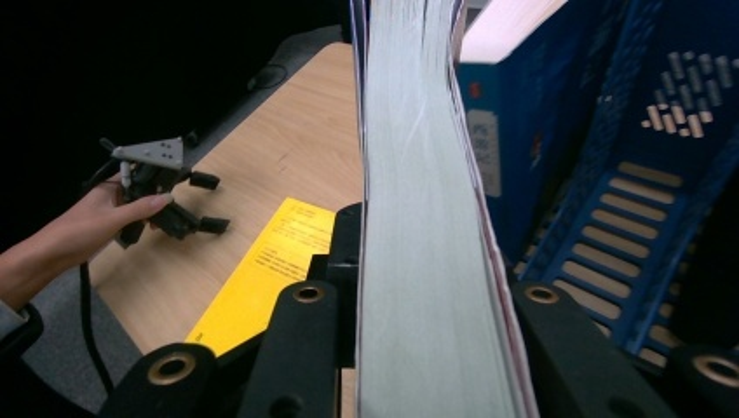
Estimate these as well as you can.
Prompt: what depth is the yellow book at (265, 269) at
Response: About 45.0 cm.

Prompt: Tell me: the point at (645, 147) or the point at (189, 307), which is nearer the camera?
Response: The point at (645, 147).

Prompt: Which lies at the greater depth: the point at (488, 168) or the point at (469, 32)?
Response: The point at (488, 168).

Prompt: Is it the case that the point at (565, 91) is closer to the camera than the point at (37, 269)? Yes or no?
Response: Yes.

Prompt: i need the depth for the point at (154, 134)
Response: About 148.5 cm.

